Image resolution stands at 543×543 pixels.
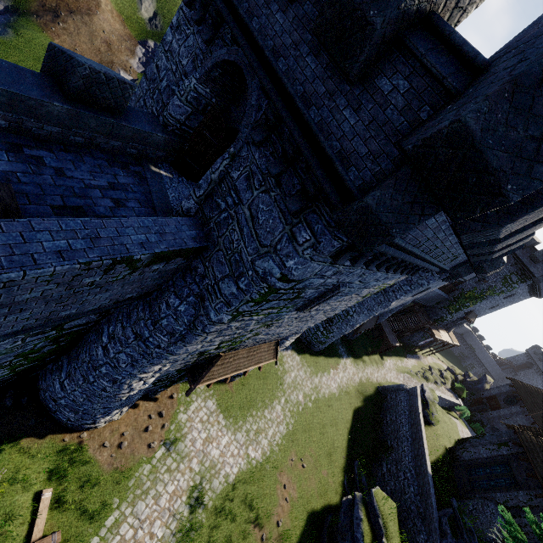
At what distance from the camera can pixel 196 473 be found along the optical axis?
13.9 metres

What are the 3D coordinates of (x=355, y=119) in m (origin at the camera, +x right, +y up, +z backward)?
(1.35, 2.47, -4.40)

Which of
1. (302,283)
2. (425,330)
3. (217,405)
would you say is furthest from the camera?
(425,330)

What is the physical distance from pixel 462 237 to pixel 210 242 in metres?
5.77

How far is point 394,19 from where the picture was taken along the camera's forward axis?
372cm

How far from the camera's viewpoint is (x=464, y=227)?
5262mm

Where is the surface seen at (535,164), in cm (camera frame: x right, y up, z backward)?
(309, 126, -318)

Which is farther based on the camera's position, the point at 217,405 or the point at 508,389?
the point at 508,389

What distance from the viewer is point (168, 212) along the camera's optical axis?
8.27m

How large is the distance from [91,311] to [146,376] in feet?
12.2

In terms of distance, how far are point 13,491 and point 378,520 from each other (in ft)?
62.2

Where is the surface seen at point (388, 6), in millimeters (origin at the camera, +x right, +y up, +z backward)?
(1573, 3574, -3660)

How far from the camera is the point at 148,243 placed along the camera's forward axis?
5.86 metres

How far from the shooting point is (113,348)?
8.71 m

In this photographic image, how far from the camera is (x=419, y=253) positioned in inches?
254

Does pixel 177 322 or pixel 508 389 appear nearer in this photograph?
pixel 177 322

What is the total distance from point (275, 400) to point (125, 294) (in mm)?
16594

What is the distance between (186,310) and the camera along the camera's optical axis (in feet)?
24.2

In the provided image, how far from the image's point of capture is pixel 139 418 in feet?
44.0

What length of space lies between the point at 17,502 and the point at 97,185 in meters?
11.1

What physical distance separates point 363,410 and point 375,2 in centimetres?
3045

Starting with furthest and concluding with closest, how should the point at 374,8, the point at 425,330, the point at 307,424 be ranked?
the point at 425,330
the point at 307,424
the point at 374,8

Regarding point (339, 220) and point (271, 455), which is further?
point (271, 455)
